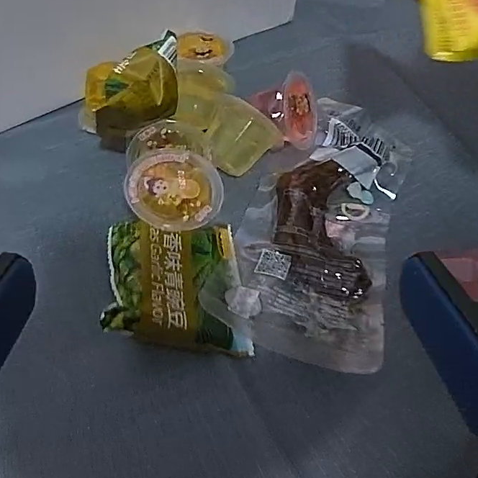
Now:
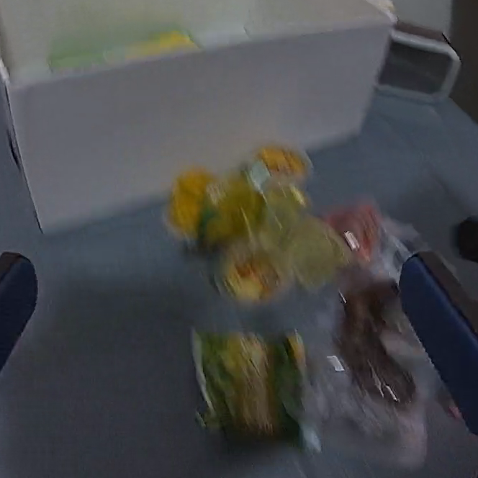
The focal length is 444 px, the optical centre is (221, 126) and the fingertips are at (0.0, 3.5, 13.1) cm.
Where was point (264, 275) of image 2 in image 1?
[178, 158]
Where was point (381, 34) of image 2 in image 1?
out of view
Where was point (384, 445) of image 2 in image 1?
[331, 345]
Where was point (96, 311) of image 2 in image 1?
[9, 219]
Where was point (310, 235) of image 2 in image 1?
[233, 116]
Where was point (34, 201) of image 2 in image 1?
out of view
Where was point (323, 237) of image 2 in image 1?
[248, 118]
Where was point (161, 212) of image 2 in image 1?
[76, 112]
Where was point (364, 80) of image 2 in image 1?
out of view
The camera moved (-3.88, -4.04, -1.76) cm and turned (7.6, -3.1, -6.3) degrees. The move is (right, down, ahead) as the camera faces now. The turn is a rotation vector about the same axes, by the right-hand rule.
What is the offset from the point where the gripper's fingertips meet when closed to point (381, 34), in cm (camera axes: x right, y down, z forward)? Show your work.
Match in image 1: out of view, so can't triangulate
Depth by eye ≈ 32.8 cm
Right of the camera ≈ 12.6 cm
Down from the camera ≈ -7.2 cm
Offset = (right, down, depth) − fingertips = (12.6, -7.2, 32.8) − (0.0, 3.5, 13.1) = (12.6, -10.7, 19.7) cm
Between the fingers? no
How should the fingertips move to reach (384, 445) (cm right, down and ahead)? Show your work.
Match in image 1: (331, 345)
Lens distortion: too large to triangulate
Depth by eye ≈ 18.6 cm
Right of the camera ≈ 9.0 cm
Down from the camera ≈ 17.6 cm
Offset = (right, down, depth) − fingertips = (9.0, 17.6, 18.6) − (0.0, 3.5, 13.1) = (9.0, 14.1, 5.5) cm
Between the fingers? no
